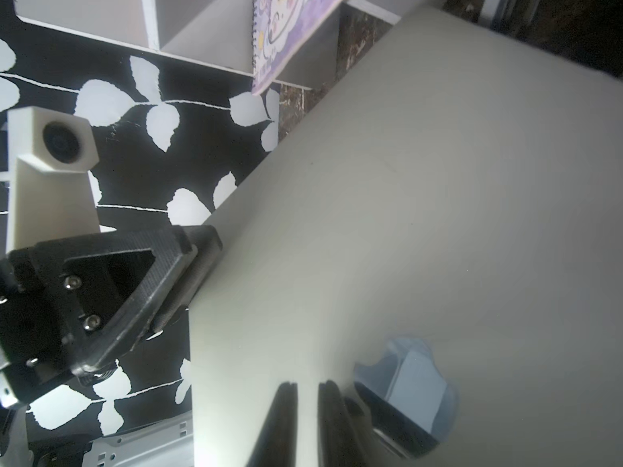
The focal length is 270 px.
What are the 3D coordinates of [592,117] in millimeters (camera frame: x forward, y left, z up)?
(79, -79, 31)

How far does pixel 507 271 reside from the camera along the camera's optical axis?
0.264ft

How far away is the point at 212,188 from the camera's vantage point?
2.103ft

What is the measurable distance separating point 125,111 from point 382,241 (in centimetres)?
63.5

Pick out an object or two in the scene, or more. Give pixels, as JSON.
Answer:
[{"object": "logo", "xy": [405, 392]}]

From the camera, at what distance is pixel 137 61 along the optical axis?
0.534 m

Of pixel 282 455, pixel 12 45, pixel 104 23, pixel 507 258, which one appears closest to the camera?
pixel 282 455

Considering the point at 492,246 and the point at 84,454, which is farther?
the point at 84,454

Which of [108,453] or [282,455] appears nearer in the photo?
[282,455]

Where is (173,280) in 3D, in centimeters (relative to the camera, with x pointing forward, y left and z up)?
(12.5, 6.5, -2.1)

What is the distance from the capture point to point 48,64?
47.4 centimetres

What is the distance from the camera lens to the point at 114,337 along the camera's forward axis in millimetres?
125

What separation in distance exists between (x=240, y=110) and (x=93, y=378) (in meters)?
0.616

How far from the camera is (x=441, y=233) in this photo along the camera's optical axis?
0.094 m

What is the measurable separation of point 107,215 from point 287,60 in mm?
512

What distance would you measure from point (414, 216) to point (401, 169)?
20 mm

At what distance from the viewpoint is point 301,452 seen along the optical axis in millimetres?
102

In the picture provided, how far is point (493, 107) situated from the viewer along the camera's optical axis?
0.095 meters
